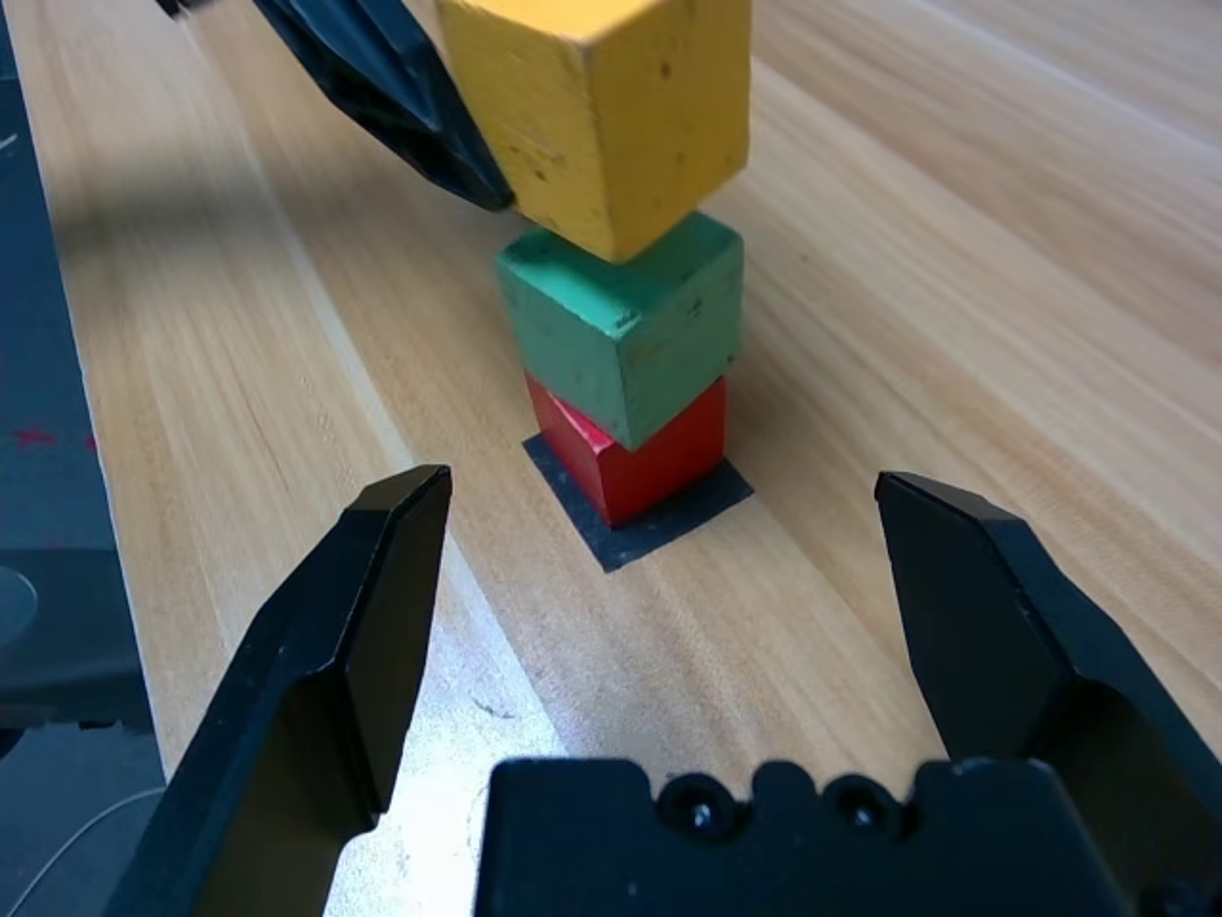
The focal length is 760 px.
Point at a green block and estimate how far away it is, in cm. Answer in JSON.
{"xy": [631, 339], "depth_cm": 15.8}
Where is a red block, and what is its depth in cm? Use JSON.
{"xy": [621, 482], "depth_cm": 20.1}
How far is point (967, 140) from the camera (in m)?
0.299
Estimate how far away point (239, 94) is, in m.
0.385
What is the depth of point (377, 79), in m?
0.144
